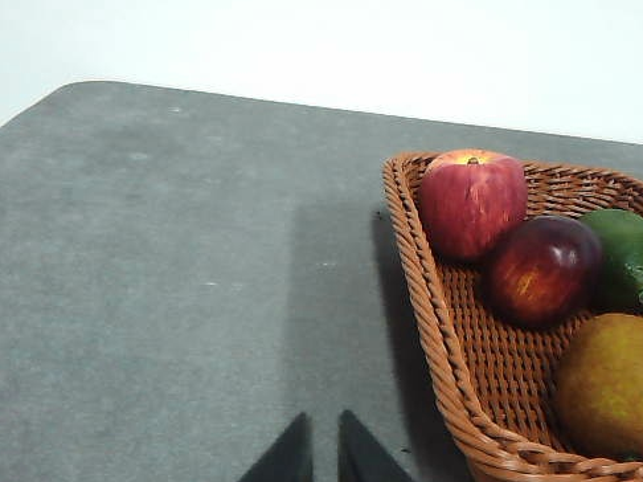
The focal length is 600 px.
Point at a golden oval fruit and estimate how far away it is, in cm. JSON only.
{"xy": [629, 385], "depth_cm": 24.9}
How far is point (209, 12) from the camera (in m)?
0.639
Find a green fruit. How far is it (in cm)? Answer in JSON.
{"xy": [629, 254], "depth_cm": 34.3}
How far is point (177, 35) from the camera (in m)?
0.651
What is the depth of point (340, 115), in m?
0.681
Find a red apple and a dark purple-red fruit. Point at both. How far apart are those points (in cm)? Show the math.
Red apple: at (472, 199), depth ≈ 36.2 cm
Dark purple-red fruit: at (540, 269), depth ≈ 32.1 cm
Offset in the image plane ≈ 5.1 cm
Depth offset = 36.2 − 32.1 = 4.1 cm
Straight-line distance = √(offset in the image plane² + depth offset²) = √(5.1² + 4.1²) = 6.5 cm
